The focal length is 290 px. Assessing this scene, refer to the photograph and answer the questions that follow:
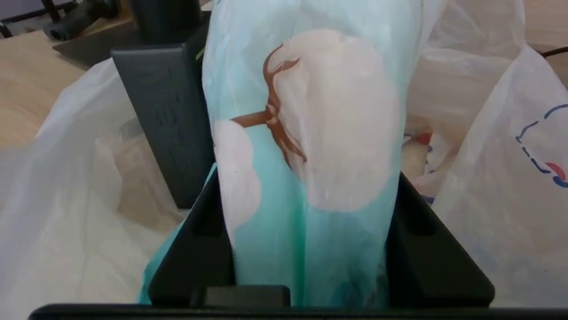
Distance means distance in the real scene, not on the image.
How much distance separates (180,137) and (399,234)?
0.341ft

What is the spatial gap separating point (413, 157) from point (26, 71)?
524 millimetres

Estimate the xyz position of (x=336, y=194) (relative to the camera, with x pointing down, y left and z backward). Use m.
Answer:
(0.007, -0.013, -0.069)

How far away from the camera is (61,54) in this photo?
0.439 meters

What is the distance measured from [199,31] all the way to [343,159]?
0.330 feet

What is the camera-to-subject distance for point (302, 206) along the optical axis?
7.2 centimetres

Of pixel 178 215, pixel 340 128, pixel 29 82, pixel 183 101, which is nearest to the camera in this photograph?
pixel 340 128

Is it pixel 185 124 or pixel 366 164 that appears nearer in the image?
pixel 366 164

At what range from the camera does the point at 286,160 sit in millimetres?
71

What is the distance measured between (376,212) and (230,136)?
0.041 meters

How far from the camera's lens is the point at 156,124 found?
0.134 meters

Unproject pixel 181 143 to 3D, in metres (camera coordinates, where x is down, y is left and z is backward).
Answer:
(-0.009, 0.048, -0.140)

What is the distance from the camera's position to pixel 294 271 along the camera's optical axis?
7.7cm

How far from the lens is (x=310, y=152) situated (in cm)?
6.9

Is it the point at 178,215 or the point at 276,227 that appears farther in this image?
the point at 178,215

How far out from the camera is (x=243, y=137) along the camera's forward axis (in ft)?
0.241

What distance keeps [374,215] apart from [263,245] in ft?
0.094

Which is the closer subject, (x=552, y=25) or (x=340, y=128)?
(x=340, y=128)

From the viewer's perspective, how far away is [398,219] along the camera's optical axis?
3.19 inches

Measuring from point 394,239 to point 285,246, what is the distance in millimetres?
30

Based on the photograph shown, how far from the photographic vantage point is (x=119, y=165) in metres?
0.194

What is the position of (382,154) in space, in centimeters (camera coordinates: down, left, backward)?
(-0.2, -2.4, -6.9)

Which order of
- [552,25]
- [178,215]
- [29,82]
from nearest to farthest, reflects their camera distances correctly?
1. [178,215]
2. [552,25]
3. [29,82]
